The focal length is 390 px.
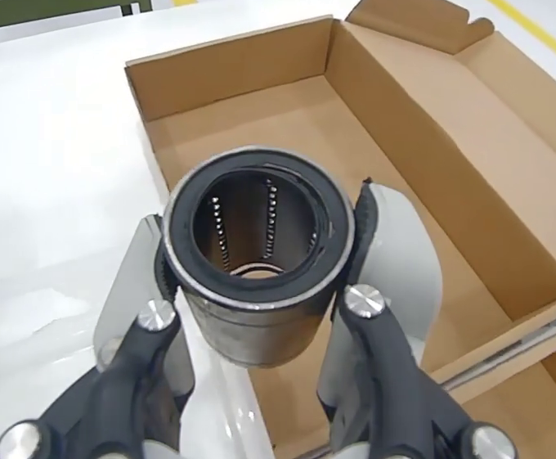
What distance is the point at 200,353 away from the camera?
0.271 meters

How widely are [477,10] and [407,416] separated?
78.11 inches

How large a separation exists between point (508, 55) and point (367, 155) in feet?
0.839

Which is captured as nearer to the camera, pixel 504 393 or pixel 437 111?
pixel 504 393

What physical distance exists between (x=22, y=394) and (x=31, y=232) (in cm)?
12.8

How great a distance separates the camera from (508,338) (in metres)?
0.220

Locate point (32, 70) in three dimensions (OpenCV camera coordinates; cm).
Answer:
(-27.4, -17.6, 41.4)

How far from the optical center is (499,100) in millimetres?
438

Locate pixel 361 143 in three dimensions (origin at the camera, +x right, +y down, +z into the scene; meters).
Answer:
(0.079, -0.084, 0.375)

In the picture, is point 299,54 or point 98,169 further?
point 299,54

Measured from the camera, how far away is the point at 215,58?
35.3 centimetres

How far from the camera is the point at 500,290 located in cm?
29.1

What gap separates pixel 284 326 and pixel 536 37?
6.341ft

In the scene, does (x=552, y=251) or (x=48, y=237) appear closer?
(x=552, y=251)

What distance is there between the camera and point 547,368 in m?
0.272

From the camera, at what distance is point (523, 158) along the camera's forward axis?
0.353 m

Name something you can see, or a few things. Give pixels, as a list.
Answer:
- dark metal linear bearing [256,269]

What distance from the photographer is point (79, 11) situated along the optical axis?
79.4 centimetres
